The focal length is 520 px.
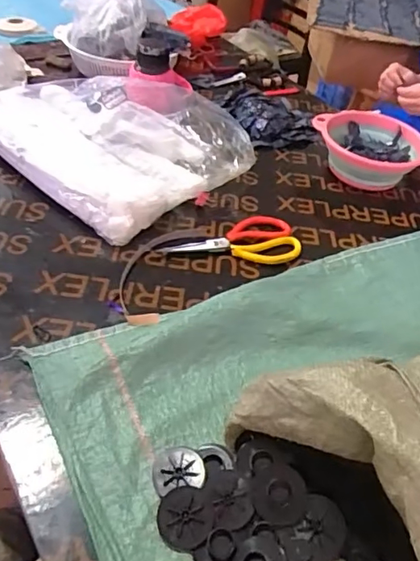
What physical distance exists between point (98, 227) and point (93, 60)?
1.609ft

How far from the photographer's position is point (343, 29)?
137.3 cm

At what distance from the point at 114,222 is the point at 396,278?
42.0 cm

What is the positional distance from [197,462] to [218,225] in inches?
15.59

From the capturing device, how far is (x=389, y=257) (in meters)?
0.803

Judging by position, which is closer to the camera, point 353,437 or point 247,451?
point 353,437

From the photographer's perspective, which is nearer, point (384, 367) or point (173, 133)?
point (384, 367)

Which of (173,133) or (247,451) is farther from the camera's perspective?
(173,133)

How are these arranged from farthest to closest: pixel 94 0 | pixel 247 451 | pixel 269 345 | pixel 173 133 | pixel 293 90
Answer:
pixel 293 90
pixel 94 0
pixel 173 133
pixel 269 345
pixel 247 451

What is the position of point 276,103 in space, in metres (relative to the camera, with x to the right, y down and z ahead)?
(0.143, -0.377, 1.092)

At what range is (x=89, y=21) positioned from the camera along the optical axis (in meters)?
1.053

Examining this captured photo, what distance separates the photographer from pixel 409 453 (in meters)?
0.406

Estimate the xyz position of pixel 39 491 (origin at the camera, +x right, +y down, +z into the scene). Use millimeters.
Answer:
(-160, 197, 506)

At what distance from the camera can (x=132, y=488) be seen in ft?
1.670

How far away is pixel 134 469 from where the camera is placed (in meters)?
0.523

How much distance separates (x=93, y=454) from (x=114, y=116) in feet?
1.903

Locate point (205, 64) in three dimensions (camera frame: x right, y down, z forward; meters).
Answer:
(-0.012, -0.526, 1.245)

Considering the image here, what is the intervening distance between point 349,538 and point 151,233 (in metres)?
0.477

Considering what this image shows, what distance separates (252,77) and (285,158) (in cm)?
33.9

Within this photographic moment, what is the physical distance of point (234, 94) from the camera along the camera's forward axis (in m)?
1.090

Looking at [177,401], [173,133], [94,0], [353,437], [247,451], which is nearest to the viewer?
[353,437]

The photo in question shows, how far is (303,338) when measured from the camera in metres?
0.660

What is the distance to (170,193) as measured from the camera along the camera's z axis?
0.797 metres
